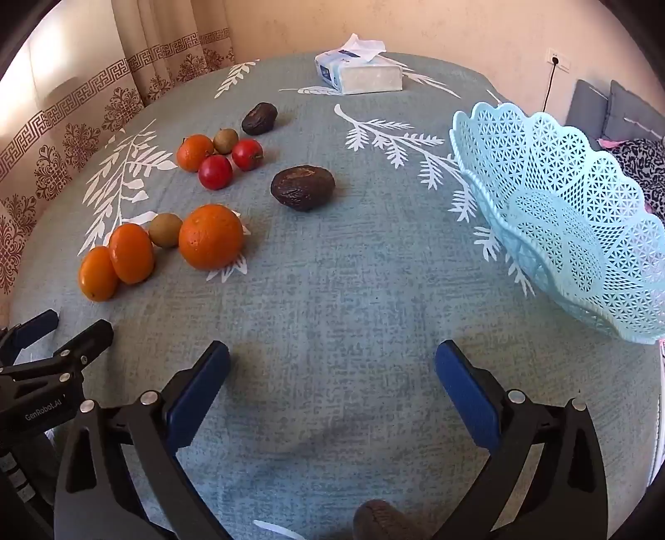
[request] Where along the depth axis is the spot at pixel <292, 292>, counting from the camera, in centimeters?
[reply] 13.2 cm
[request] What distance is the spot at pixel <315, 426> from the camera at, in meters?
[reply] 0.093 m
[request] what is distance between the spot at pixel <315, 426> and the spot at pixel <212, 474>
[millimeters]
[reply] 56 mm
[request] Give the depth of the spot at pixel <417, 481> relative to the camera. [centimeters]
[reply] 7.5 cm
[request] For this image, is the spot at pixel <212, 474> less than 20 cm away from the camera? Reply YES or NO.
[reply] YES
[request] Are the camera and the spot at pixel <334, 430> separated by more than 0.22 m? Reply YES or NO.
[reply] NO
